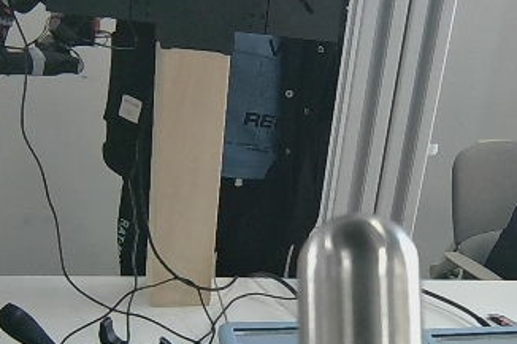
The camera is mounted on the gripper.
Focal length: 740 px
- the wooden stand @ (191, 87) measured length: 39.0 centimetres
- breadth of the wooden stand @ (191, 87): 9.9 centimetres
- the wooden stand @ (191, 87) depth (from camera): 104.6 centimetres
